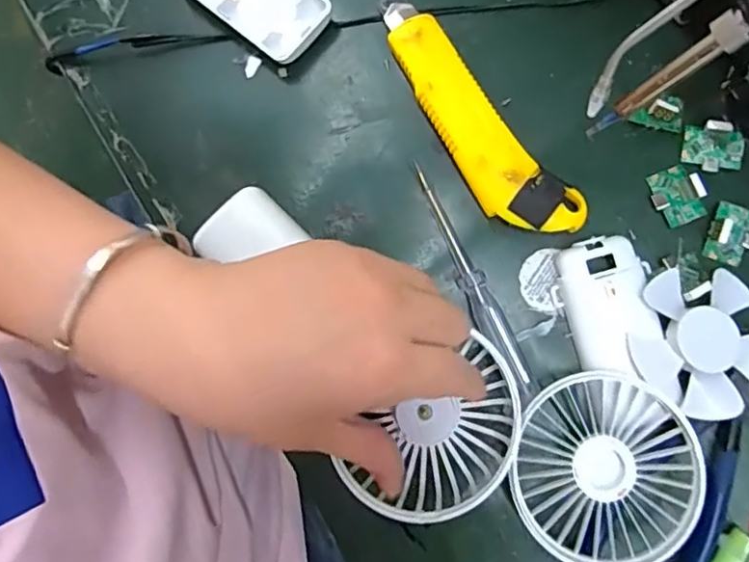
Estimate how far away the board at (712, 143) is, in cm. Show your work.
Edges: (681, 148), (745, 148)
Physical span parallel to the image plane: about 3.4 cm
Span in pixels = 745 - 681 = 64 px
Focal length: about 620 px
Depth = focal length * physical span / span in pixels = 620 * 3.4 / 64 = 32.9 cm
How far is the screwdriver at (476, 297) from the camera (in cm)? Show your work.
Edges: (414, 171), (531, 399)
Physical span parallel to the image plane: about 13.2 cm
Span in pixels = sqrt((531 - 414)^2 + (399 - 171)^2) = 256 px
Depth = focal length * physical span / span in pixels = 620 * 13.2 / 256 = 32.0 cm
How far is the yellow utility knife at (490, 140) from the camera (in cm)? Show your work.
Edges: (386, 5), (575, 232)
Physical span parallel to the image plane: about 15.9 cm
Span in pixels = sqrt((575 - 386)^2 + (232 - 5)^2) = 295 px
Depth = focal length * physical span / span in pixels = 620 * 15.9 / 295 = 33.4 cm
